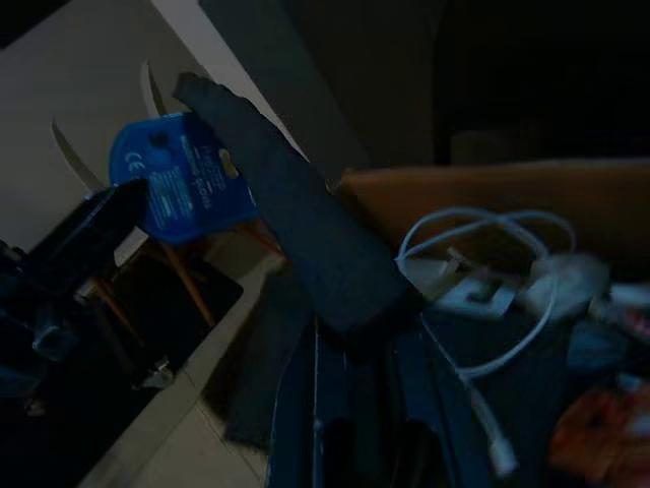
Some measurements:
I'd like to know the distance between the strip near (294, 234) and the point at (434, 393). Answer in centimetres. Just the number.
Answer:
5.0
Is the strip near (294, 234) at less than 20 cm from the camera? Write 1 for yes and 0 for no.
Answer:
1
What's the range from the camera to the point at (339, 296), in centimetres? Just the number.
Answer:
8.6
how far away is the point at (447, 395) from the camera in this shot
Answer in centimetres. Just the number.
Answer:
7.1
